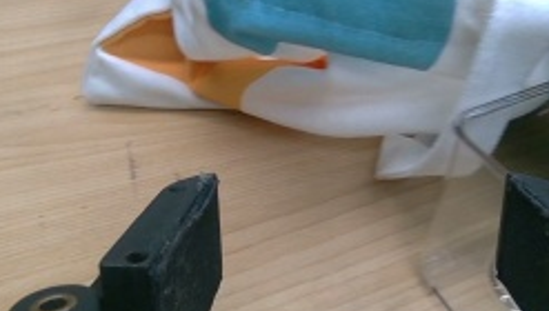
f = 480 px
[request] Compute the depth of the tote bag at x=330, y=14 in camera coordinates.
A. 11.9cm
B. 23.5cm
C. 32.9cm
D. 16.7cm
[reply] D
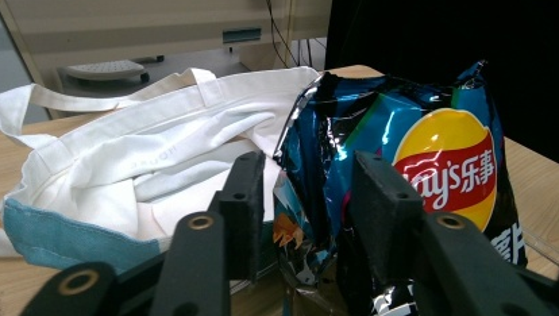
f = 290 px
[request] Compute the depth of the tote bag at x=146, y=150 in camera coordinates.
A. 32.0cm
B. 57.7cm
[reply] A
